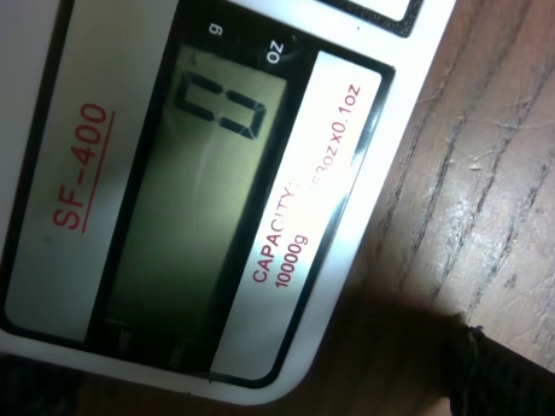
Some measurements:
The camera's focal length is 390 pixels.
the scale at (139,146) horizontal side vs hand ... left
